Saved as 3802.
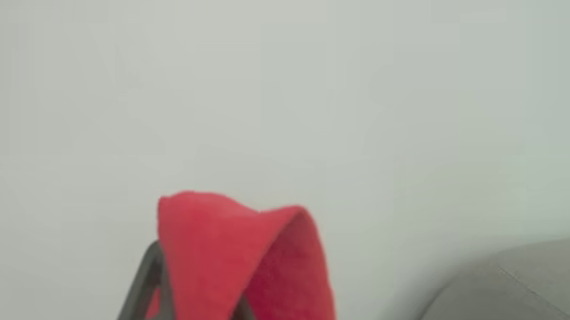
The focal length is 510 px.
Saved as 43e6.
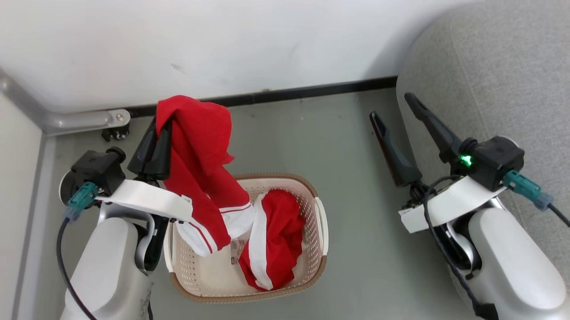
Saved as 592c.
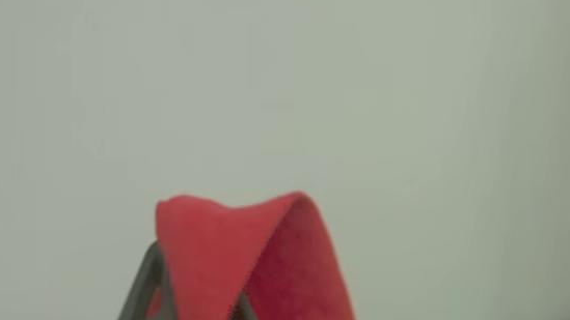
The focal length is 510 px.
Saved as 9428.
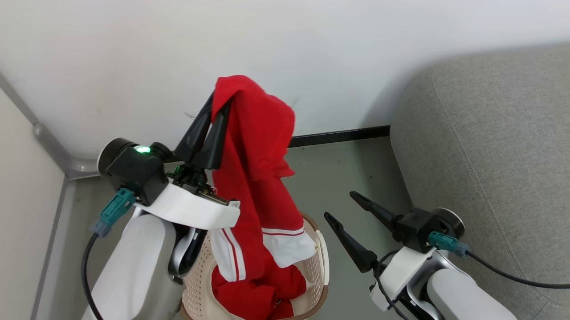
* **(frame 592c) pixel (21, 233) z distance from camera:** 43 cm
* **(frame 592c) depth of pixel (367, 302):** 73 cm
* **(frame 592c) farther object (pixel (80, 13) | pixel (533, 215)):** pixel (533, 215)
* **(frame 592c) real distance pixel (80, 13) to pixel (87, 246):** 23 cm
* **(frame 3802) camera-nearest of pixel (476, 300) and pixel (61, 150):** pixel (61, 150)
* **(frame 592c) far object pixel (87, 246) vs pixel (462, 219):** pixel (462, 219)
